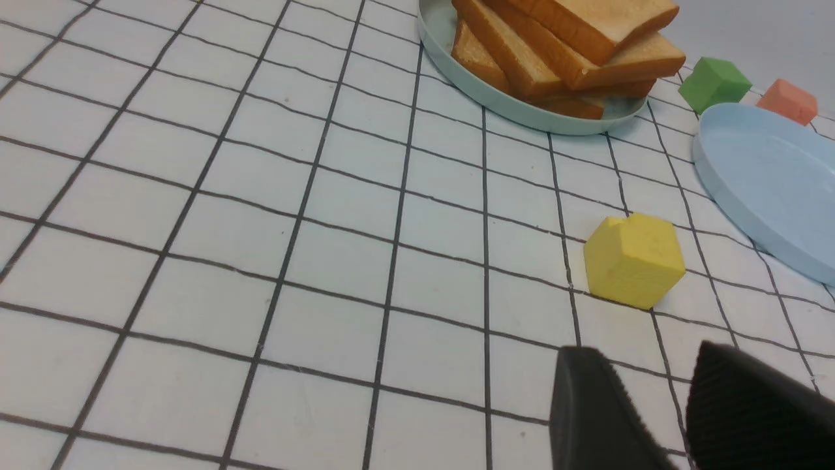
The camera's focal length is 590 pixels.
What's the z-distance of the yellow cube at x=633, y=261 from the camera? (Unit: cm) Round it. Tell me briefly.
In camera coordinates, the yellow cube at x=633, y=261 has a depth of 29 cm.
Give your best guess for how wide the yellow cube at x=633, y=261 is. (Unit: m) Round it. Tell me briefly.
The breadth of the yellow cube at x=633, y=261 is about 0.05 m.
